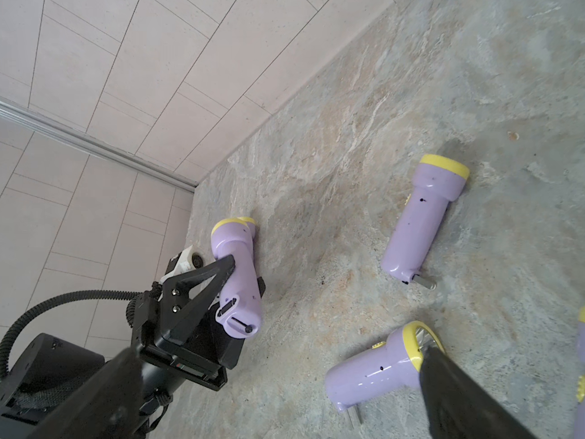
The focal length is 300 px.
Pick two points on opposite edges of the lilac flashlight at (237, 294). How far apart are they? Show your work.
Real size ~ 12.6 cm
Edge pixels: (232, 218), (240, 338)
Apparent size = sqrt((240 - 232)**2 + (338 - 218)**2) = 120 px
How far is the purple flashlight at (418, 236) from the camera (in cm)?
27.7
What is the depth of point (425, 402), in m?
0.090
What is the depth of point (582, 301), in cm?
21.8
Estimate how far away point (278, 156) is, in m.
0.626
